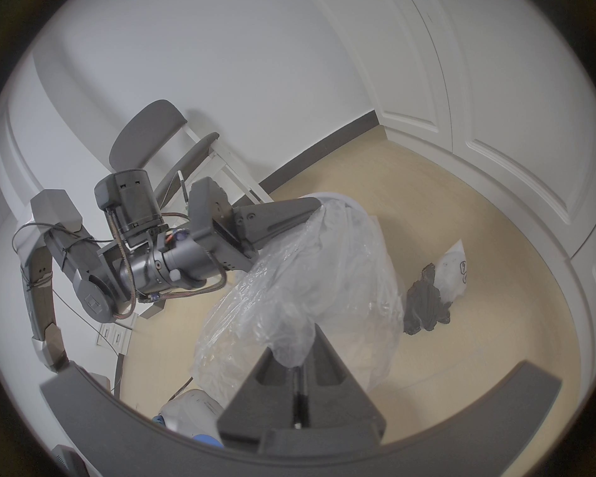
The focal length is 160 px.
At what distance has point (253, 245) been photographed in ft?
0.416

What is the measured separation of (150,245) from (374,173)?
2.226 feet

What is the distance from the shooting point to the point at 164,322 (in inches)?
35.14

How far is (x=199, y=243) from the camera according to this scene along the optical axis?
90 mm

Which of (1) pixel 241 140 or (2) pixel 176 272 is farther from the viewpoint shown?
(1) pixel 241 140

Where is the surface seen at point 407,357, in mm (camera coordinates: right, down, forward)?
(213, 230, 234)

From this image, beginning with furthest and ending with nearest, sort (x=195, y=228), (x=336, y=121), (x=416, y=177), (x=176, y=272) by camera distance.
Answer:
(x=336, y=121), (x=416, y=177), (x=176, y=272), (x=195, y=228)

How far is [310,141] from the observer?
0.796m

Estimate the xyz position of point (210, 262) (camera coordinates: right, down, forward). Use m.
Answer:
(-0.068, 0.019, 0.116)

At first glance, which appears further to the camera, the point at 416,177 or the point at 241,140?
the point at 241,140

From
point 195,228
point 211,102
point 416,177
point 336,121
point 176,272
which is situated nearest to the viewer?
point 195,228

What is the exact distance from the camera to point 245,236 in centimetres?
12.3

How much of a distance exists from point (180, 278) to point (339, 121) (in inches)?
37.77

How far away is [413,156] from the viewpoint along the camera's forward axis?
1.634 ft

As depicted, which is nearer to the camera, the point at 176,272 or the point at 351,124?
the point at 176,272

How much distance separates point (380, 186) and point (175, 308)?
136.6 centimetres

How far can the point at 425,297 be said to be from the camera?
0.664ft

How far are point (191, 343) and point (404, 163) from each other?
1.206 meters

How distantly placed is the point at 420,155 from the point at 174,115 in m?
1.022

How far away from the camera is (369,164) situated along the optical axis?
61.3 centimetres

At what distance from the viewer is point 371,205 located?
495 millimetres

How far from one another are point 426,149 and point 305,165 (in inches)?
24.38

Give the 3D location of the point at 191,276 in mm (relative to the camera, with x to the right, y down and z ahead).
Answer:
(-88, 31, 118)
